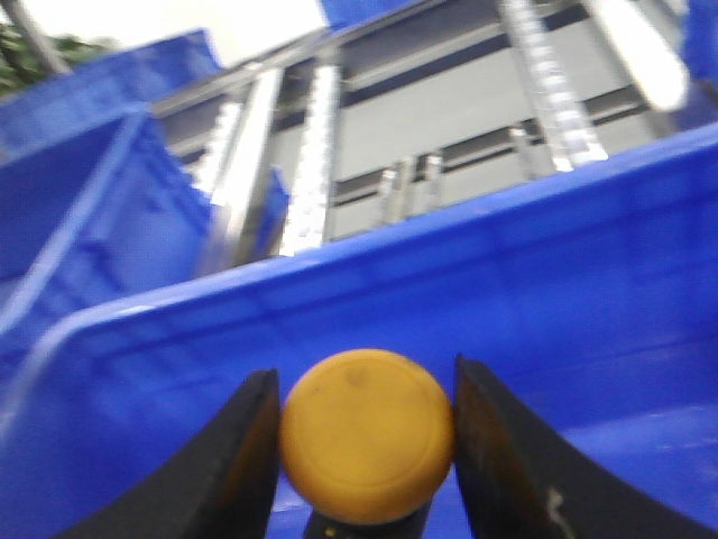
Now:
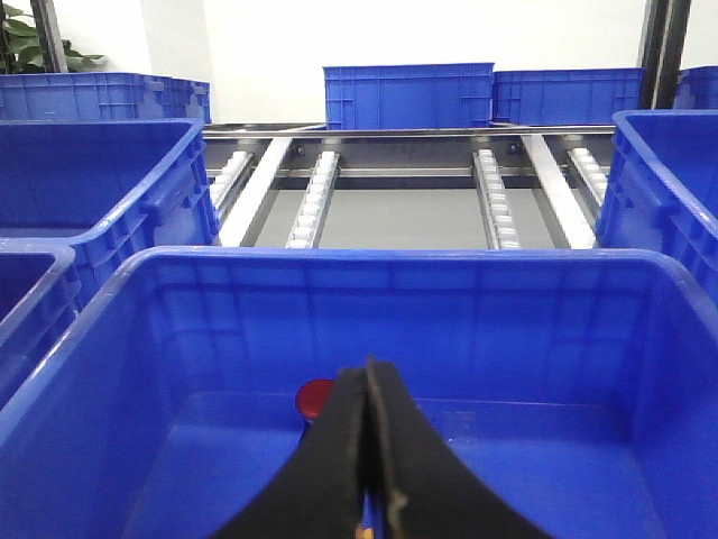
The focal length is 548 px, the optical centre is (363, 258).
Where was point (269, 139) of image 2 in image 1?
[258, 80]
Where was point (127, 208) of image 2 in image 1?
[59, 260]
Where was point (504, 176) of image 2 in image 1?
[545, 17]
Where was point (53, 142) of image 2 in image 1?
[12, 182]
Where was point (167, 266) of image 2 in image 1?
[93, 337]
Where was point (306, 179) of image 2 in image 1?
[307, 110]
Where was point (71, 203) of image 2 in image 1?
hidden
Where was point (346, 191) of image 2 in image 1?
[359, 105]
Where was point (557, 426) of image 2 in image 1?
[676, 387]
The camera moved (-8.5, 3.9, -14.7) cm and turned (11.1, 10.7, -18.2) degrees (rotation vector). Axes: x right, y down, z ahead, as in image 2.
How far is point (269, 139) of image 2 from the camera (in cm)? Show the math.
Match in image 1: (258, 80)
Lens distortion: small
Without the rotation = (258, 80) rotated by (-11.1, -10.7, 18.2) degrees = (202, 146)
Shift in x = 202 − 269 = -67 px
Pixels from centre = 202 − 363 = -161 px
Depth = (focal length × move right − pixels from centre × move ahead) ÷ shift = (548 × (-8.5) − (-161) × (-14.7)) ÷ (-67) = (-4658 − 2366.7) ÷ (-67) = -7024.7 ÷ (-67) = 104.8 cm
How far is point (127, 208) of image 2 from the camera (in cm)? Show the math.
Match in image 1: (59, 260)
Lens distortion: small
Without the rotation = (59, 260) rotated by (-11.1, -10.7, 18.2) degrees = (-92, 246)
Shift in x = -92 − 127 = -219 px
Pixels from centre = -92 − 363 = -455 px
Depth = (focal length × move right − pixels from centre × move ahead) ÷ shift = (548 × (-8.5) − (-455) × (-14.7)) ÷ (-219) = (-4658 − 6688.5) ÷ (-219) = -11346.5 ÷ (-219) = 51.8 cm
